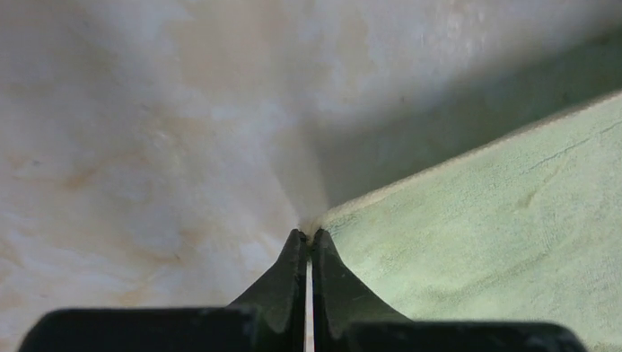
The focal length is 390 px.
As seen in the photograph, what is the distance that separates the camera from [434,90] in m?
0.178

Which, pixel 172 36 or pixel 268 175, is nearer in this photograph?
pixel 172 36

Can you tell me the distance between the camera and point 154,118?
0.565ft

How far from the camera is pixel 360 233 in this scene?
0.199m

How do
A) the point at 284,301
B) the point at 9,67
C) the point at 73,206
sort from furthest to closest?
1. the point at 73,206
2. the point at 9,67
3. the point at 284,301

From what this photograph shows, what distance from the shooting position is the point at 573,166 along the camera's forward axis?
0.632 feet

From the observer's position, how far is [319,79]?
0.172 m

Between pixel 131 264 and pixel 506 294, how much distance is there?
21.0 cm

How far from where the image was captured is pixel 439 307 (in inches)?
8.72

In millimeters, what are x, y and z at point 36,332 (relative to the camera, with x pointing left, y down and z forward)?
(24, 14, 33)

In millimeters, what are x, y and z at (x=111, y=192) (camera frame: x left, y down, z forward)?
(95, 8, 183)

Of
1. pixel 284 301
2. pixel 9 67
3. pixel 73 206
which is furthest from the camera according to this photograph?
pixel 73 206

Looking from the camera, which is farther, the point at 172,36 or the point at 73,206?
the point at 73,206

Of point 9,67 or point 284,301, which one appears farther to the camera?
point 9,67

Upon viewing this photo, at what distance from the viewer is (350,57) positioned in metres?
0.169

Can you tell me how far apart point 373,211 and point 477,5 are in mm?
102

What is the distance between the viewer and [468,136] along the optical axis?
0.619 ft

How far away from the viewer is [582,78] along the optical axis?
0.182 metres

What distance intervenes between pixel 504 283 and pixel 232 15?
0.657ft

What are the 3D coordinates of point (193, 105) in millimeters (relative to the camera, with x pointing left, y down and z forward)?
(52, -31, 171)

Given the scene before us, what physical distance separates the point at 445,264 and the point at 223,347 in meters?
0.200

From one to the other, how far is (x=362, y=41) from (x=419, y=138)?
53mm

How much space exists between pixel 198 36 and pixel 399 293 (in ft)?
0.542
